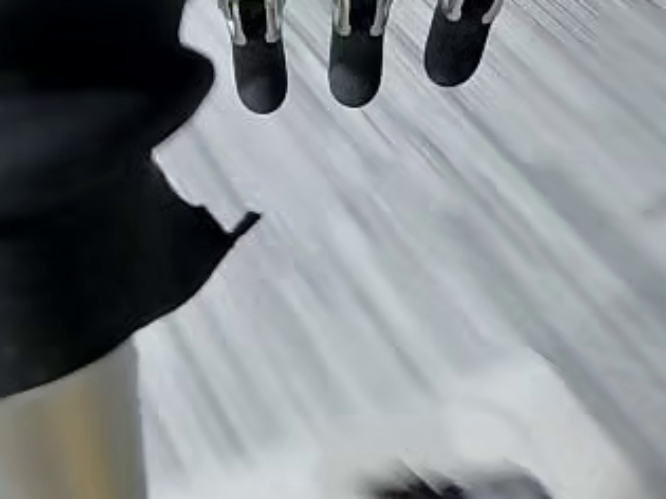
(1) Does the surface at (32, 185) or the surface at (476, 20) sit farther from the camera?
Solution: surface at (476, 20)
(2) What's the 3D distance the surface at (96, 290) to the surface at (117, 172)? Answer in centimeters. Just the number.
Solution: 1.3
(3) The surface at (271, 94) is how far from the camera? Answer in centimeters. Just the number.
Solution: 17.4
